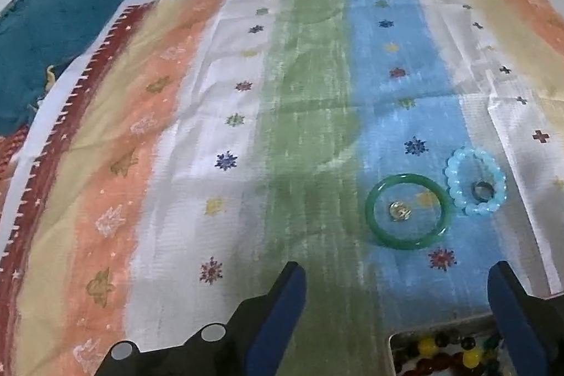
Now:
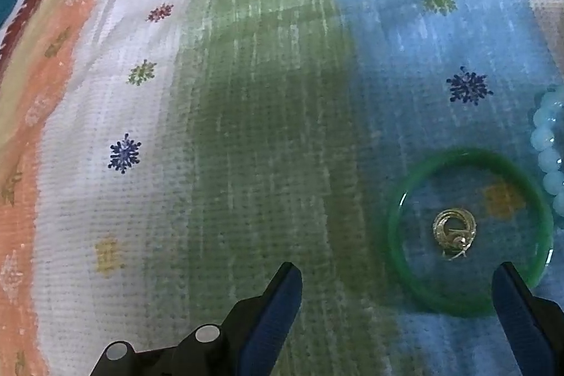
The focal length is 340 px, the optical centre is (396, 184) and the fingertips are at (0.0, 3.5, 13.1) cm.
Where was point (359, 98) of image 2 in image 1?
[360, 148]
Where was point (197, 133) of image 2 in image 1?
[273, 156]
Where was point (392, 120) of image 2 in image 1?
[376, 160]
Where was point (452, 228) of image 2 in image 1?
[400, 210]
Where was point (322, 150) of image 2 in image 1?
[339, 171]
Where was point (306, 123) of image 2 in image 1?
[333, 158]
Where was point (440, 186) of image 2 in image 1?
[395, 191]
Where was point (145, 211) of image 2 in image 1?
[241, 188]
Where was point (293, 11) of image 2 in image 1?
[327, 101]
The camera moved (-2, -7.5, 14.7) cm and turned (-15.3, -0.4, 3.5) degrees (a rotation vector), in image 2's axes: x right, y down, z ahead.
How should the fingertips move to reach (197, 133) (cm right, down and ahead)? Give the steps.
Match in image 1: (273, 156)
Lens distortion: too large to triangulate
Depth by eye ~ 14.7 cm
Right of the camera ~ -9.9 cm
Down from the camera ~ -2.5 cm
From the fingertips = (right, down, depth) - fingertips = (-9.9, -2.5, 14.7) - (0.0, 3.5, 13.1) = (-9.9, -6.0, 1.6) cm
Between the fingers? no
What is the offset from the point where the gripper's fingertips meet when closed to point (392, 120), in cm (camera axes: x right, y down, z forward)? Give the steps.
Match in image 1: (376, 160)
Lens distortion: small
With the camera's turn undone = (376, 160) rotated by (15.3, 0.4, -3.5) degrees = (373, 66)
Shift in y = 66 - 120 = -54 px
Pixels from centre = 66 - 184 = -118 px
Depth = (focal length * move down - pixels from centre * move ahead) / shift = (340 * (-7.5) - (-118) * 14.7) / (-54) = (-2550 - (-1734.6)) / (-54) = -815.4 / (-54) = 15.1 cm
Right of the camera = (x - centre x) * depth / focal length = (392 - 396) * 15.1 / 340 = -0.2 cm
Down from the camera = (y - centre y) * depth / focal length = (120 - 184) * 15.1 / 340 = -2.8 cm
From the fingertips = (right, down, depth) - fingertips = (-0.2, -2.8, 15.1) - (0.0, 3.5, 13.1) = (-0.2, -6.3, 2.0) cm
Between the fingers? no
